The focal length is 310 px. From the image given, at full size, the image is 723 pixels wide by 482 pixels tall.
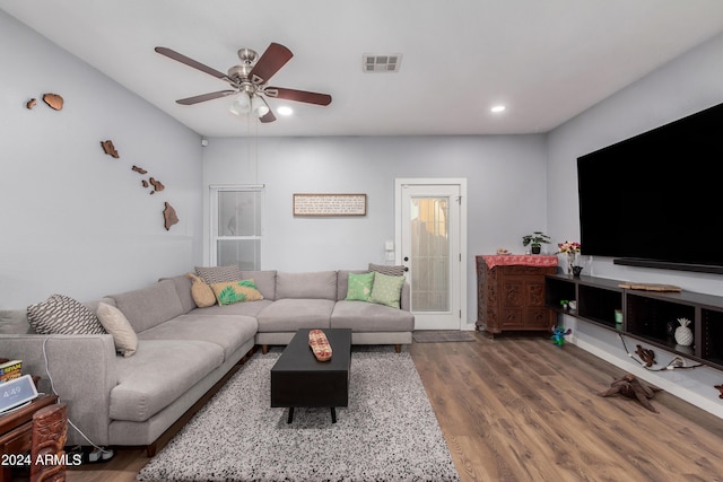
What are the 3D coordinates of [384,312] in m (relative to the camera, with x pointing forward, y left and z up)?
(3.42, -0.25, -0.78)

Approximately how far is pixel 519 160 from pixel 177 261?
15.4 feet

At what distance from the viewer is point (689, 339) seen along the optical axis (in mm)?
2178

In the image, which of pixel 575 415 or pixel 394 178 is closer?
pixel 575 415

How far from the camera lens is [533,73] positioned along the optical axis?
2701 millimetres

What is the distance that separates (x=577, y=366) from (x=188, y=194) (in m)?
4.86

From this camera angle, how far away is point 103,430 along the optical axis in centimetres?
170

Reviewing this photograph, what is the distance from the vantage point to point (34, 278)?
7.09 ft

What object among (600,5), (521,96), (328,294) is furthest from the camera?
(328,294)

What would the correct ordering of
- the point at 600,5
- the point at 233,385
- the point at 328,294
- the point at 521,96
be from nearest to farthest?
the point at 600,5 → the point at 233,385 → the point at 521,96 → the point at 328,294

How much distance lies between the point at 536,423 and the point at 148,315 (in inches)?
127

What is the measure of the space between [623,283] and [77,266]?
4590 millimetres

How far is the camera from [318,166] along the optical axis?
4.35 meters

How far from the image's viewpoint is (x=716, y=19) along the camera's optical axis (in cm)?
206

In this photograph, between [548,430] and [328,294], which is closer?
[548,430]

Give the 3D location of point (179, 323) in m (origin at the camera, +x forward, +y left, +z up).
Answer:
(2.88, 1.69, -0.76)

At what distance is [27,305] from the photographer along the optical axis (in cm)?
213

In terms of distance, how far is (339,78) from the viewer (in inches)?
109

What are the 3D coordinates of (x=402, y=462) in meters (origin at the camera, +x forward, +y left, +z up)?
(1.71, -0.23, -1.22)

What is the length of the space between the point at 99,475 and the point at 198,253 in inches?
118

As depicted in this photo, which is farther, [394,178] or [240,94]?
[394,178]

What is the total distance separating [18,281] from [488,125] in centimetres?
465

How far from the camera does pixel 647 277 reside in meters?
2.75
